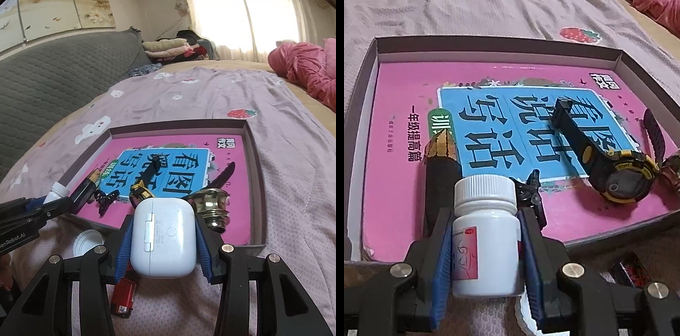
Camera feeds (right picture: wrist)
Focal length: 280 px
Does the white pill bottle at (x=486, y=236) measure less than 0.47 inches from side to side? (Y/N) N
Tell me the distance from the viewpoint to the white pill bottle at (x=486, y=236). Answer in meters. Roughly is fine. Roughly 0.10 meters.
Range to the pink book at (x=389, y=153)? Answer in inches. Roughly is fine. I'd estimate 8 inches.
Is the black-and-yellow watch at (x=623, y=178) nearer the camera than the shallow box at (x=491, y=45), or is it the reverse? That's the black-and-yellow watch.
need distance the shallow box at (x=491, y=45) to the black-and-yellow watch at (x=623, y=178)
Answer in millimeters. Around 194 millimeters.
